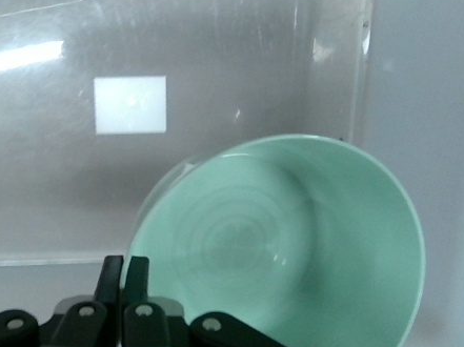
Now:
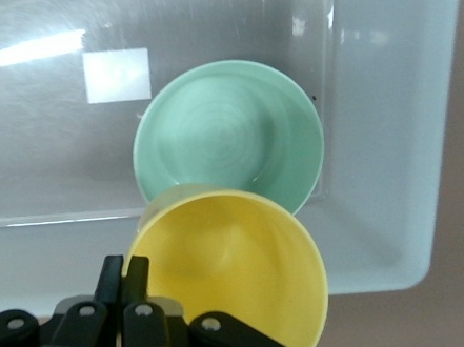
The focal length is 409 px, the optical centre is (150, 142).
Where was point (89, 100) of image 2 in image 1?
[98, 129]
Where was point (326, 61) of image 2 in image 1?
[357, 102]
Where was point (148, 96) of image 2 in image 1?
[163, 128]
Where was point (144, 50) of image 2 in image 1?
[162, 79]
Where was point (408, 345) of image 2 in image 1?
out of view
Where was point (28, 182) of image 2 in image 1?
[22, 215]
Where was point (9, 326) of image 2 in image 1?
on the gripper
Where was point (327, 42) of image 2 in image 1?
[359, 83]
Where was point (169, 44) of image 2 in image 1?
[190, 73]
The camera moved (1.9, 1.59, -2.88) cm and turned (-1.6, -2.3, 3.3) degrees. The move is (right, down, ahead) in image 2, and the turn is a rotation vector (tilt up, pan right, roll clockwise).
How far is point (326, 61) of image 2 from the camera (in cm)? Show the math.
Match in image 1: (357, 102)
Lens distortion: small
With the camera's turn undone = (357, 102) rotated by (1.6, 2.3, -3.3) degrees = (376, 77)
Parallax in x = 376 - 326 = 50 px
Pixels from centre = 376 - 150 = 226 px
Depth = (focal length × move right - pixels from centre × move ahead) / parallax = (409 × 1.9 - 226 × (-2.88)) / 50 = (777.1 - (-650.88)) / 50 = 1427.98 / 50 = 28.6 cm
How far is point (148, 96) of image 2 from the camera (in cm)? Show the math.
Match in image 1: (163, 128)
Lens distortion: small
With the camera's turn undone = (163, 128) rotated by (1.6, 2.3, -3.3) degrees = (178, 115)
Parallax in x = 178 - 148 = 30 px
Pixels from centre = 178 - 150 = 28 px
Depth = (focal length × move right - pixels from centre × move ahead) / parallax = (409 × 1.9 - 28 × (-2.88)) / 30 = (777.1 - (-80.64)) / 30 = 857.74 / 30 = 28.6 cm
